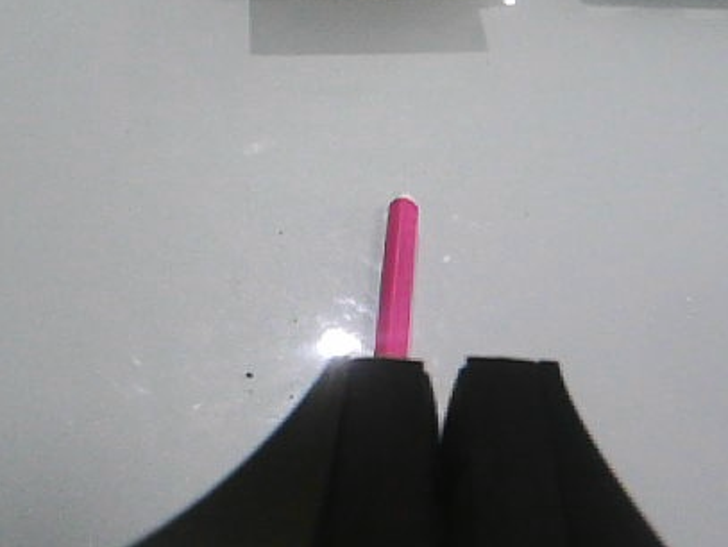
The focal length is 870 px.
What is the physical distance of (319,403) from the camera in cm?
10.6

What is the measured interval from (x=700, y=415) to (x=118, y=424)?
0.255 metres

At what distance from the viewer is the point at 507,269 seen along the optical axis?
43.6 centimetres

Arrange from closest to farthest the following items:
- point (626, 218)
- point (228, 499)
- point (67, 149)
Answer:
point (228, 499), point (626, 218), point (67, 149)

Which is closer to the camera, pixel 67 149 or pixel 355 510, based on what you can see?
pixel 355 510

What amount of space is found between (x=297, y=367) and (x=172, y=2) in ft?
0.917

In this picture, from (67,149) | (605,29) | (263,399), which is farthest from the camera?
(605,29)

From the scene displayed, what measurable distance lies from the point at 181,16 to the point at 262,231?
18.2 centimetres

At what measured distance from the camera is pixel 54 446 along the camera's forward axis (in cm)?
38.9

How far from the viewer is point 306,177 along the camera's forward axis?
47.4 cm

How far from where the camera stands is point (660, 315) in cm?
41.8

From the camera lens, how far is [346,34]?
54.2 cm

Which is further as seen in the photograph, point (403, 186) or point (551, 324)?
point (403, 186)

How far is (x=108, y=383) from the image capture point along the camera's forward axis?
1.332 feet

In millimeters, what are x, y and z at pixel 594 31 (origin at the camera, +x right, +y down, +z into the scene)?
(146, -154, 540)

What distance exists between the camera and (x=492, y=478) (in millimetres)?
91

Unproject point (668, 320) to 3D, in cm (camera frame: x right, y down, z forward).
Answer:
(14.7, 2.3, 41.5)

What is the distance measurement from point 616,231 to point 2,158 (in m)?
0.327

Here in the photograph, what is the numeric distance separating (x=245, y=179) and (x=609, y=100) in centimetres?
21.6

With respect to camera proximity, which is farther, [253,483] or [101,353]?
[101,353]

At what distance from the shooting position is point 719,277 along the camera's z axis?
430mm

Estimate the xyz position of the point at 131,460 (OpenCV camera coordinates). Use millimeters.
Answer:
(-96, 77, 384)

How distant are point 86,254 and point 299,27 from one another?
199mm
